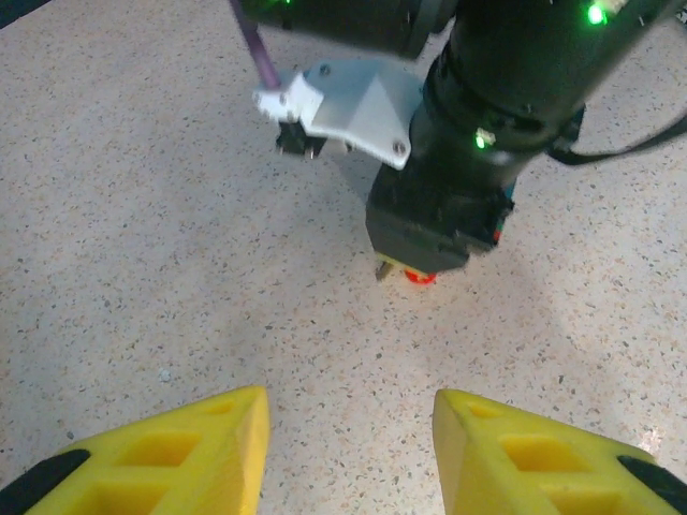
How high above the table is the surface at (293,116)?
Measured up from the table, the surface at (293,116) is at 117 mm.

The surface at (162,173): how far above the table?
Measured up from the table, the surface at (162,173) is at 0 mm.

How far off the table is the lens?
The lens's height over the table is 266 mm.

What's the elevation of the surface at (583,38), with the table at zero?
Measured up from the table, the surface at (583,38) is at 184 mm.

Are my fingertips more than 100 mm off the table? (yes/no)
Yes

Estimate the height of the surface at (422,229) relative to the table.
The surface at (422,229) is 100 mm above the table.

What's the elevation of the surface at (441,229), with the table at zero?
The surface at (441,229) is 101 mm above the table.

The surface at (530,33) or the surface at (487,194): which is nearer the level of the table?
Of the surface at (530,33) and the surface at (487,194), the surface at (487,194) is lower.

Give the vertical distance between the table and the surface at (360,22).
The surface at (360,22) is 186 mm above the table.

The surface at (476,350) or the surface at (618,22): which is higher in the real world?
The one that's higher is the surface at (618,22).

